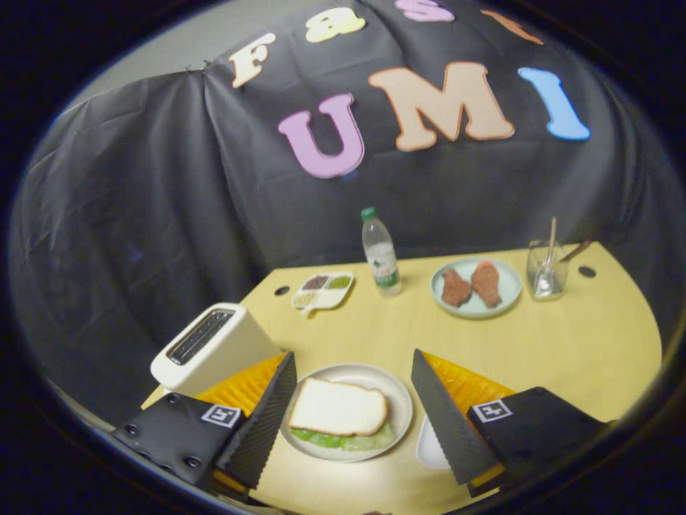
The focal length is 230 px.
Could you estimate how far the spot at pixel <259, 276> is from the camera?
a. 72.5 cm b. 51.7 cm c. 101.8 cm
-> c
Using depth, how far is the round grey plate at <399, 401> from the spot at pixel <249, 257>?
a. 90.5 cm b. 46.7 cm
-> a
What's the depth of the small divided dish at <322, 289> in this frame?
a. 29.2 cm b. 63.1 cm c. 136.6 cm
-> b
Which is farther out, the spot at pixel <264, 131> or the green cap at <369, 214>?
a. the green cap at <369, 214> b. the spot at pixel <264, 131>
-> b
